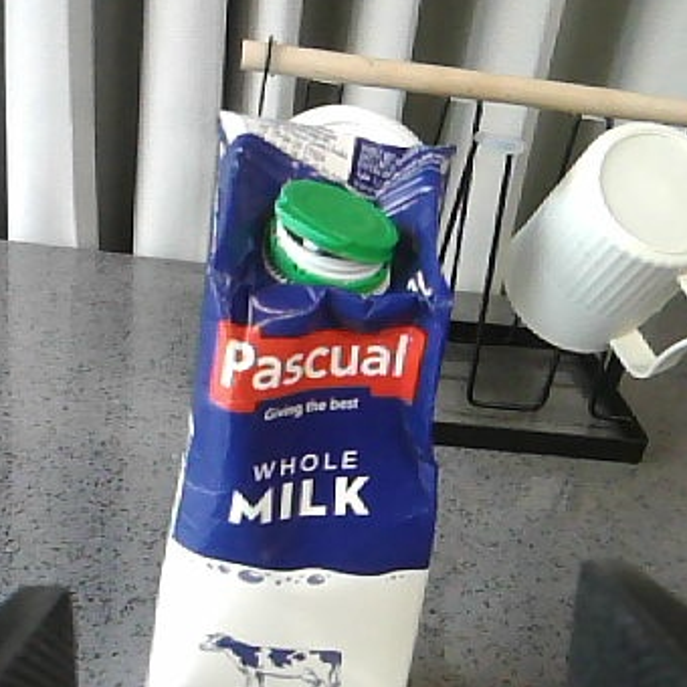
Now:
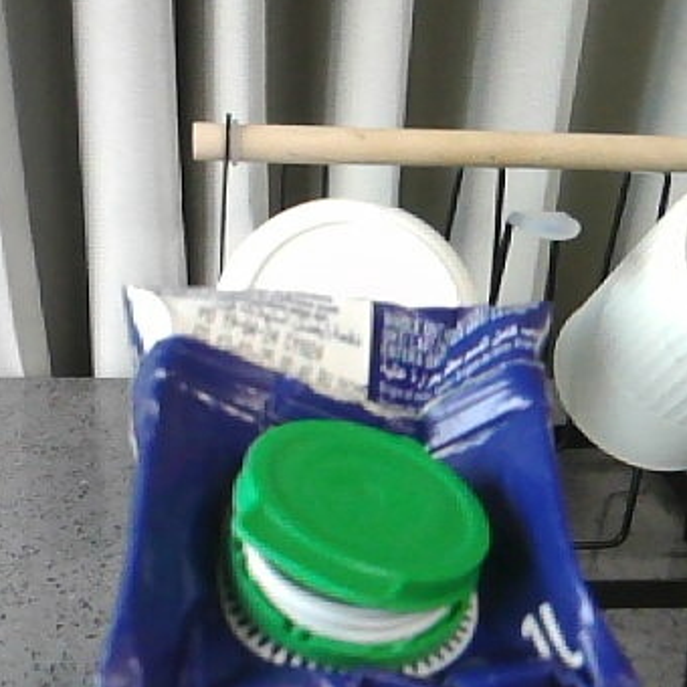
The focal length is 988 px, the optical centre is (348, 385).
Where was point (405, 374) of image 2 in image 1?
[369, 178]
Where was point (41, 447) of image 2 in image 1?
[92, 300]
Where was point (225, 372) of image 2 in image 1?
[271, 157]
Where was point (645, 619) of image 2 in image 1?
[549, 463]
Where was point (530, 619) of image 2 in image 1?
[412, 279]
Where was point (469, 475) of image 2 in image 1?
[396, 224]
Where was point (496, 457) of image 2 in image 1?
[410, 216]
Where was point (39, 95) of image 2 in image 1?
[113, 13]
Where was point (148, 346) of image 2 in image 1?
[231, 139]
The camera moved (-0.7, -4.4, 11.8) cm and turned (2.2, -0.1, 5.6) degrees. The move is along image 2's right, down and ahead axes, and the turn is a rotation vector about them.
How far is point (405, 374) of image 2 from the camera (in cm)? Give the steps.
Same point in image 1: (369, 178)
Lens distortion: small
Without the rotation = (369, 178) rotated by (-2.2, 0.1, -5.6) degrees = (352, 216)
Disparity in y = 216 - 374 = -158 px
Pixels from centre = 216 - 385 = -169 px
Depth = (focal length * move down - pixels from centre * move ahead) / disparity = (988 * (-4.4) - (-169) * 11.8) / (-158) = (-4347.2 - (-1994.2)) / (-158) = -2353 / (-158) = 14.9 cm
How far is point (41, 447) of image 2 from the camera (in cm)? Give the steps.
Same point in image 1: (92, 300)
Lens distortion: small
Without the rotation = (92, 300) rotated by (-2.2, 0.1, -5.6) degrees = (89, 363)
Disparity in y = 363 - 447 = -84 px
Pixels from centre = 363 - 385 = -22 px
Depth = (focal length * move down - pixels from centre * move ahead) / disparity = (988 * (-4.4) - (-22) * 11.8) / (-84) = (-4347.2 - (-259.6)) / (-84) = -4087.6 / (-84) = 48.7 cm
